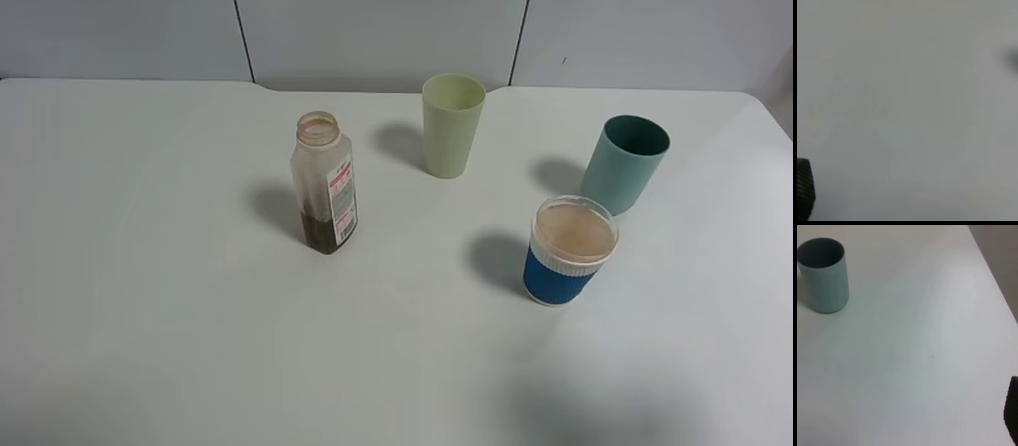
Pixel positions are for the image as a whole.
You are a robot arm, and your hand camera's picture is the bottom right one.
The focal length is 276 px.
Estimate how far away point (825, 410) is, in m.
0.350
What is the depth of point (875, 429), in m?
0.334
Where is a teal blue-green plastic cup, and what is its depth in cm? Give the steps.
Position in the image: (824, 274)
Edge pixels: (815, 238), (838, 311)
Size in pixels = sqrt((838 - 815)**2 + (311 - 238)**2) = 77 px
True size ~ 11.3 cm
Depth = focal length * true size / size in pixels = 276 * 11.3 / 77 = 40.5 cm
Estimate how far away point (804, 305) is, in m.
0.463
